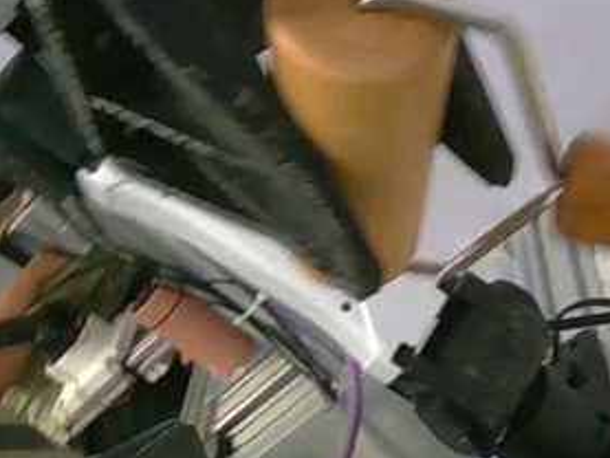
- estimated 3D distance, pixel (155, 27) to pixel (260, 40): 3 inches.
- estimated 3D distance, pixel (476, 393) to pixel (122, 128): 12 inches.
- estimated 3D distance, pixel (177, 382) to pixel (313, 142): 50 inches.
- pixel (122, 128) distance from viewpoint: 10 inches.
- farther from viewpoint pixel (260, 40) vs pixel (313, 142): Pixel (260, 40).
